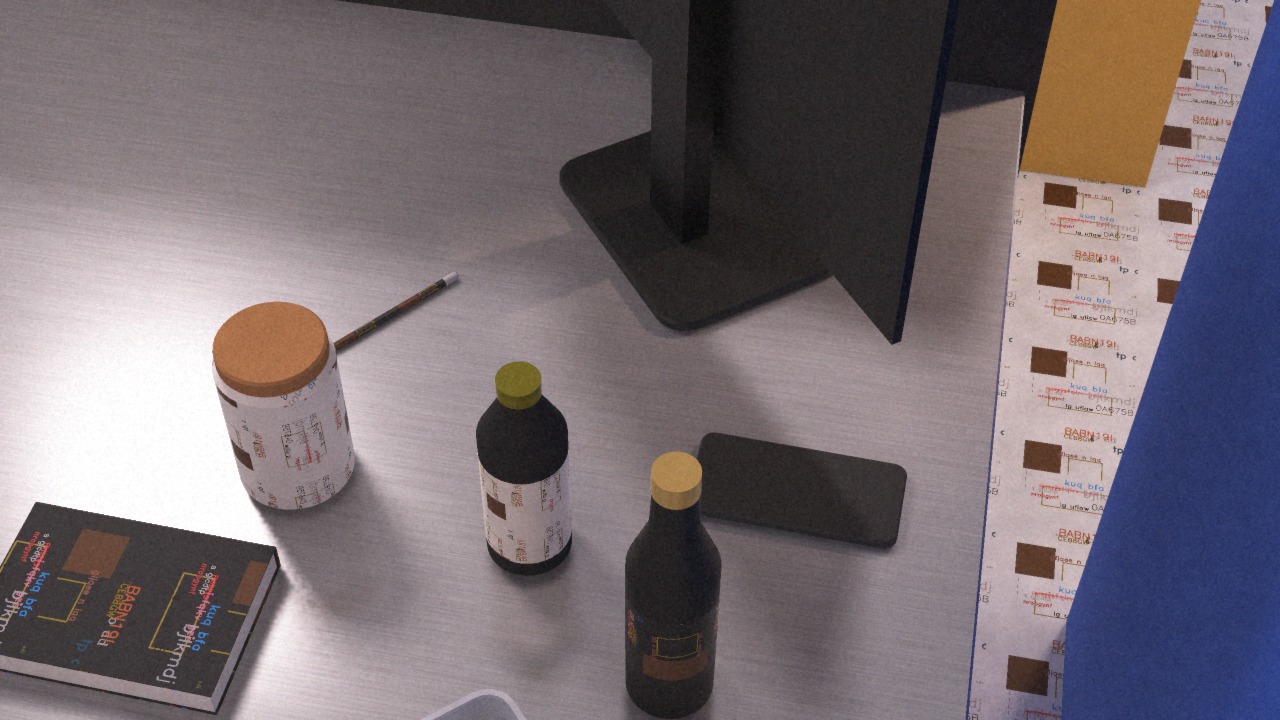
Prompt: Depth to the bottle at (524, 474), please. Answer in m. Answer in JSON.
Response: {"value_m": 1.19}

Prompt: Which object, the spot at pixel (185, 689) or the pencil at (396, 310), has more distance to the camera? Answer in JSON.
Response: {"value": "pencil at (396, 310)"}

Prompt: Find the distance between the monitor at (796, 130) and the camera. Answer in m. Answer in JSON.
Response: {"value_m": 1.27}

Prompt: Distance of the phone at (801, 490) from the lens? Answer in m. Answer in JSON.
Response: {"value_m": 1.32}

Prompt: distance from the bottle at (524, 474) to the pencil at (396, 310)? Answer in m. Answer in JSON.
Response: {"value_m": 0.30}

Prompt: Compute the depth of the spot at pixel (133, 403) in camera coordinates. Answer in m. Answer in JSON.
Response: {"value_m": 1.38}

